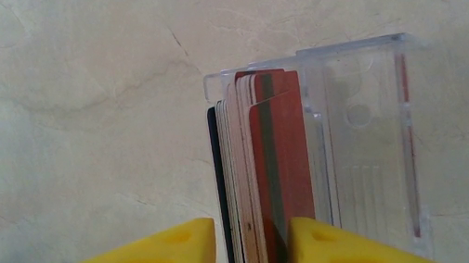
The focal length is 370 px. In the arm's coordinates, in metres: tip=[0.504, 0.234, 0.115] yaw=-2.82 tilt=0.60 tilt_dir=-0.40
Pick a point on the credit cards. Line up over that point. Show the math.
Credit cards: at (272, 172)
Going straight down, the gripper lands at: (250, 236)
Error right in the image ≈ 0.006 m
Error up in the image ≈ 0.017 m
Image right, in the arm's axes = (cos(yaw), sin(yaw)) = (cos(-2.82), sin(-2.82)) = (-0.949, -0.316)
Image up, in the arm's axes = (-sin(yaw), cos(yaw)) = (0.316, -0.949)
Move = error right * image right + error up * image up = 0.006 * (-0.949, -0.316) + 0.017 * (0.316, -0.949) = (0.000, -0.018) m
Target = tip + move = (0.504, 0.234) + (0.000, -0.018) = (0.504, 0.216) m
Distance to move = sqrt(0.000^2 + (-0.018)^2) = 0.018 m
Lined up already (within 0.02 m)? 0.018 < 0.02, so yes
